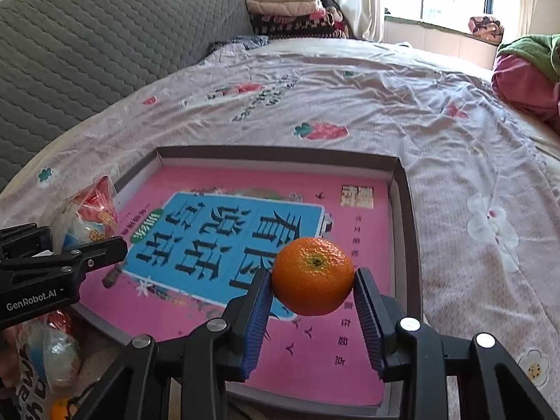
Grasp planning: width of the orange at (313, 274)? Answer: about 3.7 cm
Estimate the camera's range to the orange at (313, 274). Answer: about 10.7 cm
